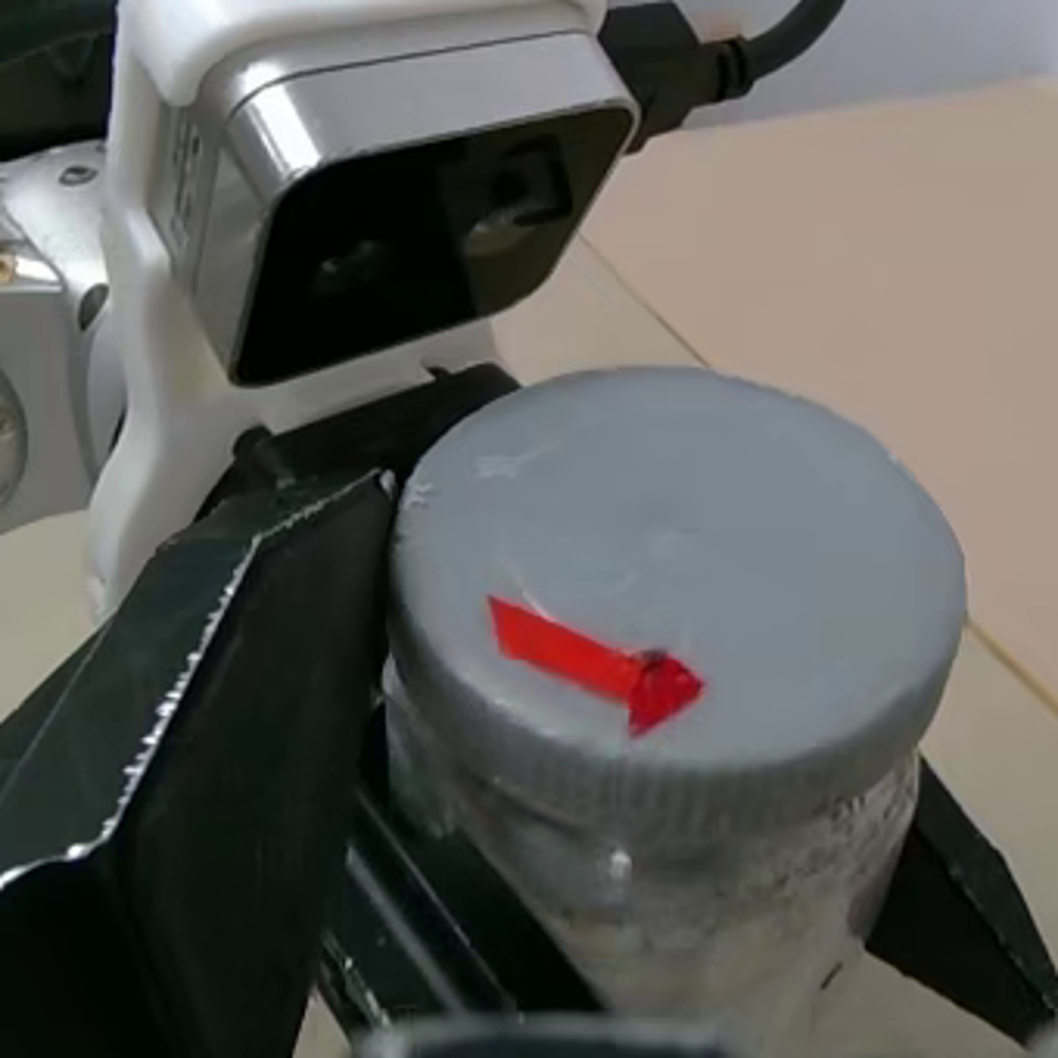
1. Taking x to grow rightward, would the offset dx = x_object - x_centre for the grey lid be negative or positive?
Positive
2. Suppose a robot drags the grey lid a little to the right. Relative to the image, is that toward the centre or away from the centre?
Away from the centre
